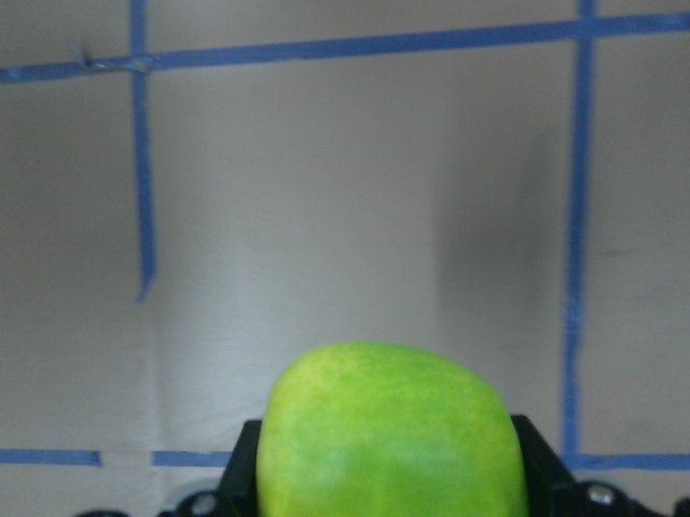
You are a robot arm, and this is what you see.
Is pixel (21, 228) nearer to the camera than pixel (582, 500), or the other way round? Pixel (582, 500).
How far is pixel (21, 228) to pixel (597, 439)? 0.361 m.
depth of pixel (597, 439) 0.281 m.
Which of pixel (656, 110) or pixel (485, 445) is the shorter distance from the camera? Pixel (485, 445).
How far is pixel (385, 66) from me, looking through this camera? 0.271 m.
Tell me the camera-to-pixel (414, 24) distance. 0.267 m.
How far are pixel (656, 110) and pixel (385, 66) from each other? 0.142 m.
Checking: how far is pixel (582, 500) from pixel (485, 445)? 0.029 m.
